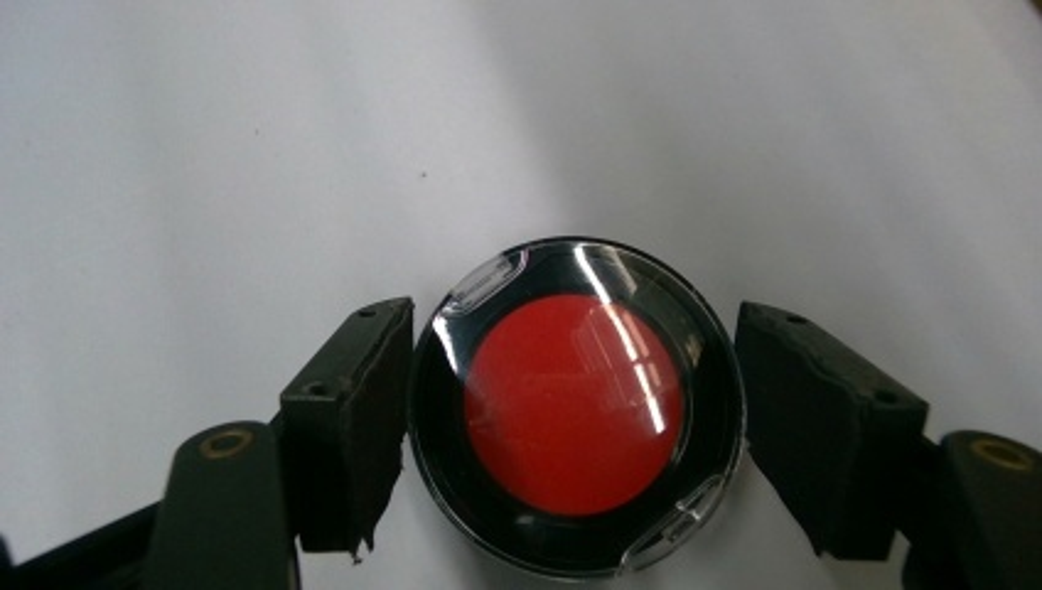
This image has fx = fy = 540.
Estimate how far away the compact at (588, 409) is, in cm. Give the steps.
Physical span ≈ 5.0 cm
Edges: (409, 409), (743, 409)
Span in pixels = 743 − 409 = 334 px
Distance = focal length × physical span / span in pixels = 540 × 5.0 / 334 = 8.1 cm
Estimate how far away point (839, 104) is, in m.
0.126
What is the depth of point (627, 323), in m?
0.081
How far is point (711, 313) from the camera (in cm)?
8.3
